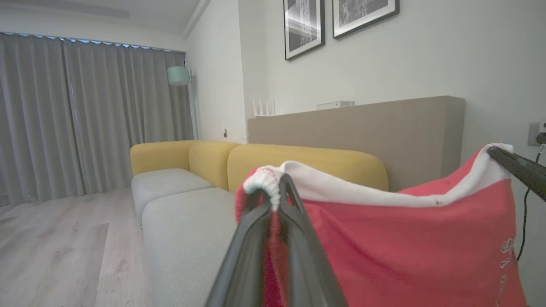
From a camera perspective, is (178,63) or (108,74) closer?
(108,74)

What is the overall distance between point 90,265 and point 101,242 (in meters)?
0.303

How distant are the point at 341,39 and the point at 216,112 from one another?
167.4 cm

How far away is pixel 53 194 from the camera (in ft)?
8.575

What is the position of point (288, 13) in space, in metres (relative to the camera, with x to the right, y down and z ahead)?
(0.121, -1.221, 1.665)

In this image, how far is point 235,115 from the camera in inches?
83.76

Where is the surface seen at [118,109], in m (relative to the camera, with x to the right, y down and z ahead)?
(-2.266, -0.785, 2.973)

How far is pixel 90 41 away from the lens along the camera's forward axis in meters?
2.711

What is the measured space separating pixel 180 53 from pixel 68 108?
1.775 m

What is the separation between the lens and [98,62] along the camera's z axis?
278.3cm

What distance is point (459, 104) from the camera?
32.71 inches

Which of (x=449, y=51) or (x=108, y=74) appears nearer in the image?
(x=449, y=51)

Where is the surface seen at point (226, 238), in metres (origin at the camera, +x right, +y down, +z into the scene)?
(-0.186, 0.296, 0.818)

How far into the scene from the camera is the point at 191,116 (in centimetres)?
355.8

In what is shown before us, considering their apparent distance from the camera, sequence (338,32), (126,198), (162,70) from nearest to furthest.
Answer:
1. (338,32)
2. (126,198)
3. (162,70)

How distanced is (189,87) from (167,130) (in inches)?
31.18

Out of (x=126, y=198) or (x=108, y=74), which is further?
(x=108, y=74)

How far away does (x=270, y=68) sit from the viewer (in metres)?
2.009

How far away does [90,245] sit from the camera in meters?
1.476

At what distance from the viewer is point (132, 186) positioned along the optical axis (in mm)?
2089

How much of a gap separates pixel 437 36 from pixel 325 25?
0.746 m

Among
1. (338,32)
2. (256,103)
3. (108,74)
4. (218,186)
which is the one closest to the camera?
(338,32)

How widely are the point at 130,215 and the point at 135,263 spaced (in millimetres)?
943
